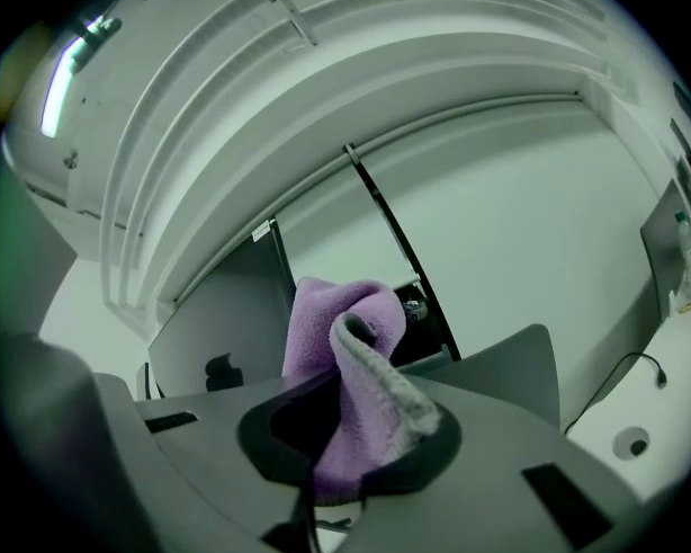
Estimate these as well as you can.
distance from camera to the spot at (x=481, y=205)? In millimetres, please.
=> 461
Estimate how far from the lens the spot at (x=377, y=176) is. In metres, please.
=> 0.636
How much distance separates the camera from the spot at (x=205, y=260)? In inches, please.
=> 38.7
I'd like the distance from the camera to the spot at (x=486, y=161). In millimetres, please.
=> 464
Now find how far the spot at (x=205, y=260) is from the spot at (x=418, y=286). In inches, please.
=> 50.5
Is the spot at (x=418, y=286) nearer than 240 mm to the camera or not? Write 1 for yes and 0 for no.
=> 0
